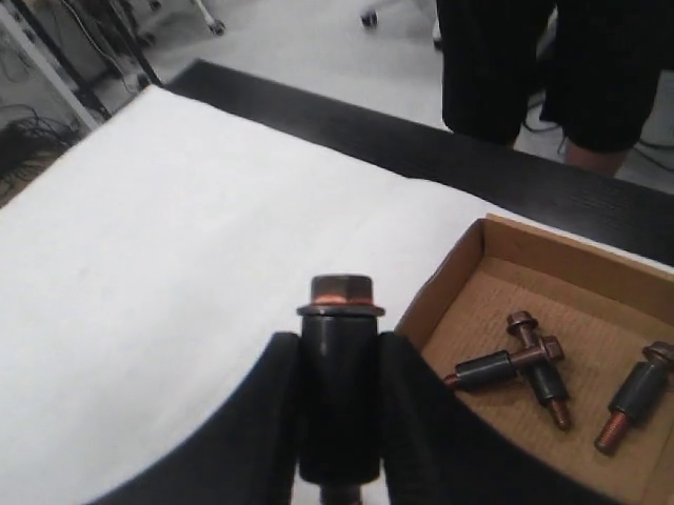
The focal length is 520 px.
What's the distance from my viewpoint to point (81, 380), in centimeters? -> 42.3 cm
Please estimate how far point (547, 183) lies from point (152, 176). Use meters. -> 0.405 m
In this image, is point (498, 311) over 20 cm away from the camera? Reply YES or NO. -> YES
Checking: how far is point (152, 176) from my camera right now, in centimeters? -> 57.2 cm
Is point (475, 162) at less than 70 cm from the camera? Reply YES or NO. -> YES
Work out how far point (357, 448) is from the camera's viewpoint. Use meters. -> 0.105 m
